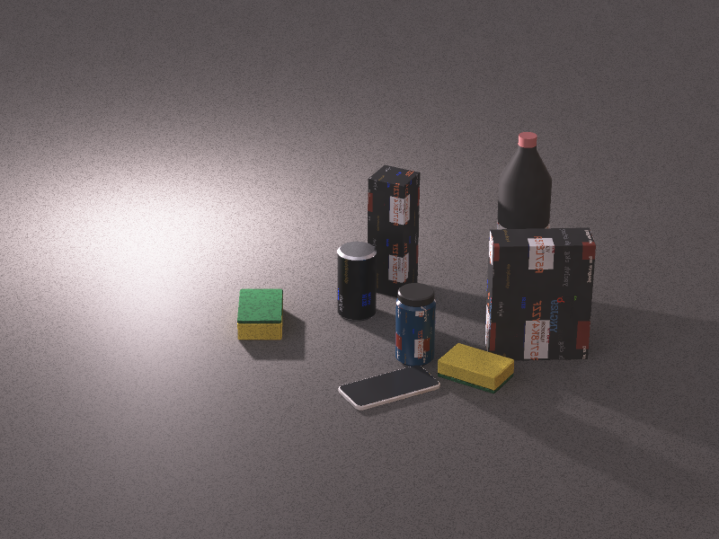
> Estimate the actual length of the jar. I need it in cm.
13 cm
> how long is the can actually, not in the image
I need it in cm.
13 cm
> Can you tell how far the sponge at (260, 314) is from the camera (cm)?
313 cm
> How far should the jaws open to grab the sponge at (260, 314) (cm)?
7 cm
> Give the depth of the phone relative to the camera. I need it in cm.
298 cm
